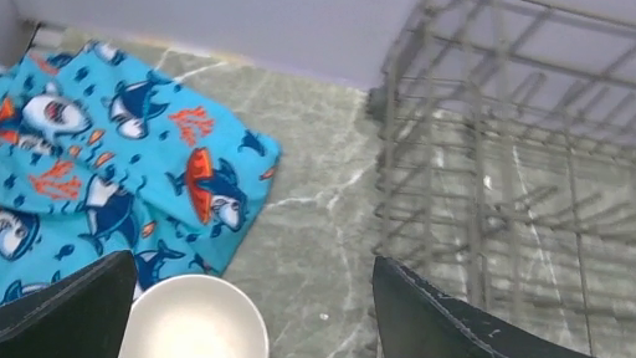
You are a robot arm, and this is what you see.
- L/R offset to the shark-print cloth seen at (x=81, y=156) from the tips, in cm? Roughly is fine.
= 16 left
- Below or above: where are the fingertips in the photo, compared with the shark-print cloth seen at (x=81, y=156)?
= below
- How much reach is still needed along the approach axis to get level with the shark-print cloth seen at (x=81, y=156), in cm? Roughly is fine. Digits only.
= 22
